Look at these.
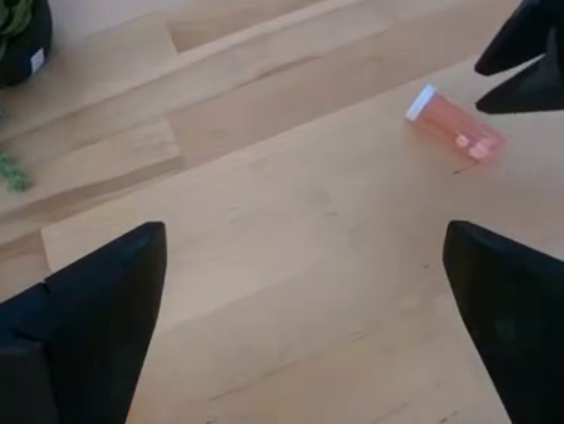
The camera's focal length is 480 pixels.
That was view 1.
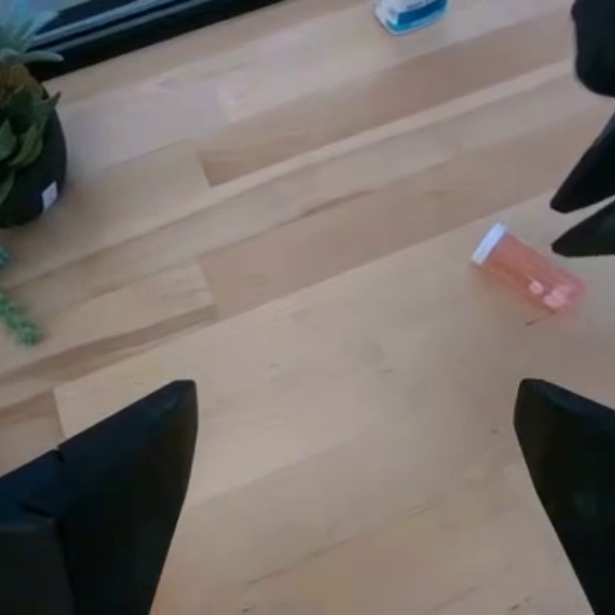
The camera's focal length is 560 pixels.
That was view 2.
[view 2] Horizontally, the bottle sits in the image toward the right.
